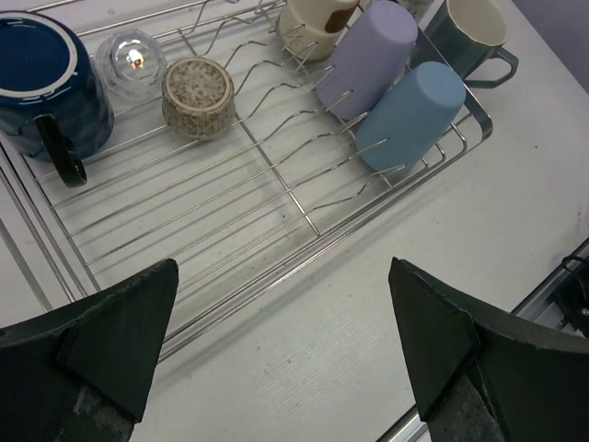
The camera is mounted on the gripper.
**Along the image's horizontal, which way should someone push the teal cup at pixel [467, 29] to move it toward the dark blue cup at pixel [56, 110], right or left? Answer in JSON.**
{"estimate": "left"}

**Is pulling the speckled beige cup at pixel [197, 87] to the left in the photo a way to move it away from the teal cup at pixel [467, 29]? Answer in JSON.**
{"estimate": "yes"}

**Would turning the camera left swing it toward or away from the dark blue cup at pixel [56, 110]? Answer in JSON.**
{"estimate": "toward"}

**Suppose the teal cup at pixel [467, 29] were placed in the dark blue cup at pixel [56, 110]'s spot. Would it appear larger in the camera image than it does now? Answer in JSON.**
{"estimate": "yes"}

